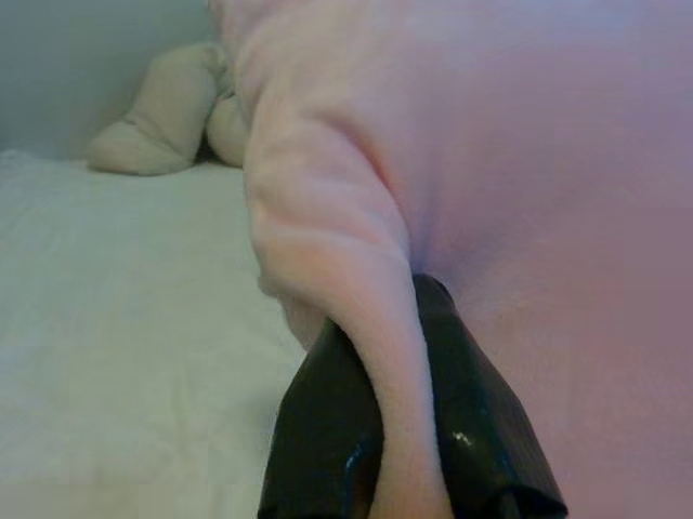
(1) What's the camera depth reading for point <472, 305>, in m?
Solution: 0.100
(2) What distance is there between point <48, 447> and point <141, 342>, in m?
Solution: 0.140
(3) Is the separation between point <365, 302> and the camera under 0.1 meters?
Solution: yes
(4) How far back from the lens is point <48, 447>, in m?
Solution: 0.346
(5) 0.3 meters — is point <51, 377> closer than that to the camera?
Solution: no
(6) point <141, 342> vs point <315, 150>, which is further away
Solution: point <141, 342>
